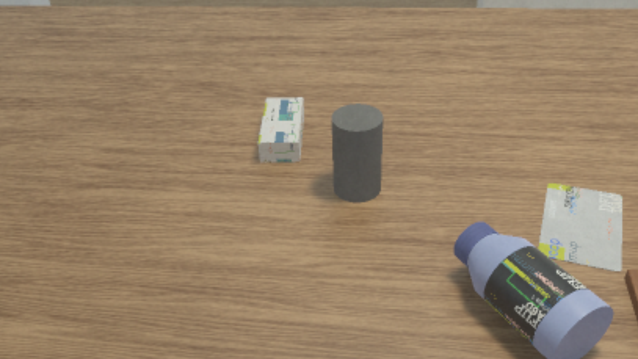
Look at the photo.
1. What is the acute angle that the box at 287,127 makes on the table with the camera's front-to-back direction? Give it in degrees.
4°
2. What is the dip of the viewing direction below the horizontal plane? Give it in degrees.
37°
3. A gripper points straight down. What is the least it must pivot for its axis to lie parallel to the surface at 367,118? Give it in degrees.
90°
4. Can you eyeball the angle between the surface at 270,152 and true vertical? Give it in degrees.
0°
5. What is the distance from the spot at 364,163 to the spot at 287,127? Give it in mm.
100 mm
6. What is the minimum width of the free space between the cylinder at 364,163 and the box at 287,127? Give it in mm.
41 mm
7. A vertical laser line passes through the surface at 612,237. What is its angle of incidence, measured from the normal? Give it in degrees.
0°
